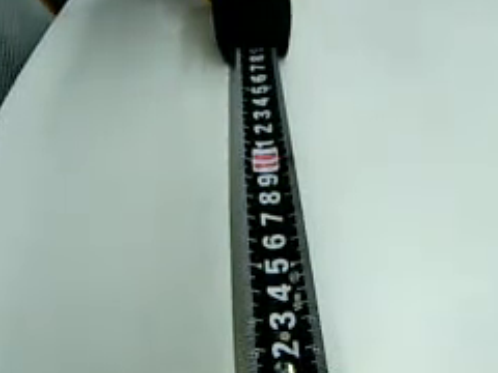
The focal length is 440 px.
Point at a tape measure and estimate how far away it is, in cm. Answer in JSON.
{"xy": [281, 345], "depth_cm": 12.7}
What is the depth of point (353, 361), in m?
0.136
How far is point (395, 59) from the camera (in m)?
0.251
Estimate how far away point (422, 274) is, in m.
0.158
